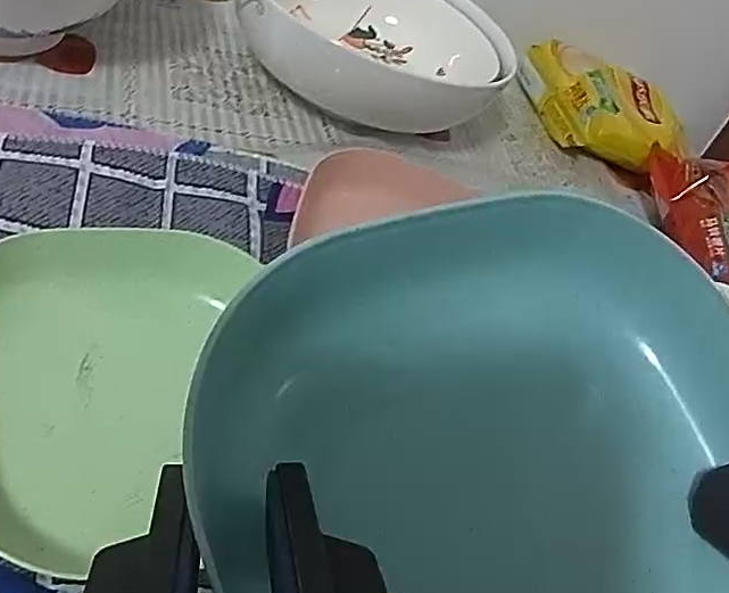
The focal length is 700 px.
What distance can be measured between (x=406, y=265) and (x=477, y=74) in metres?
0.348

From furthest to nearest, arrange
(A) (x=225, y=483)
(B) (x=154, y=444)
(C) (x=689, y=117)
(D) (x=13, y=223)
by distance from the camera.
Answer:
1. (C) (x=689, y=117)
2. (D) (x=13, y=223)
3. (B) (x=154, y=444)
4. (A) (x=225, y=483)

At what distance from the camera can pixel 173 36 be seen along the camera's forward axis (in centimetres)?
43.2

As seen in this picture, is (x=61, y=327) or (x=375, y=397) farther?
(x=61, y=327)

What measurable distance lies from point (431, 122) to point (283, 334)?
30.5 centimetres

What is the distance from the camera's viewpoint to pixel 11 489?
20.9 cm

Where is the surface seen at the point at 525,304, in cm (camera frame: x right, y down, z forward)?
(4.0, 0.2, 17.2)

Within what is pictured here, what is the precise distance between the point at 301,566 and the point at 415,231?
84 millimetres

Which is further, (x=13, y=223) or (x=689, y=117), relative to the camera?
(x=689, y=117)

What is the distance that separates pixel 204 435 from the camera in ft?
0.386

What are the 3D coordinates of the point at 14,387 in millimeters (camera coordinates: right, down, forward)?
(-128, 34, 233)

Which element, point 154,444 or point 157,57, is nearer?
point 154,444

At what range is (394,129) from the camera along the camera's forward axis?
419mm

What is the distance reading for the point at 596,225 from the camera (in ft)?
0.561

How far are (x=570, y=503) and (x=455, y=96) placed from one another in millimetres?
287

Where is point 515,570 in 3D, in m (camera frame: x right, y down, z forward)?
(0.035, 0.059, 0.144)

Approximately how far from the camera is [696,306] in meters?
0.165

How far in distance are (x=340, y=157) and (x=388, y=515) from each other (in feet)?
0.811

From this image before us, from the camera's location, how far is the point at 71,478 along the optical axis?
22.3 centimetres

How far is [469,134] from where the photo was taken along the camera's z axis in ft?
1.626

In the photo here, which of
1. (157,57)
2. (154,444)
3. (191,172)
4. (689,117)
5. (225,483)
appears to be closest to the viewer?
(225,483)

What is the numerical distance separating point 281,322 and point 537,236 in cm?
7.1

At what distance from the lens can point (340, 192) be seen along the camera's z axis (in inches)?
14.25
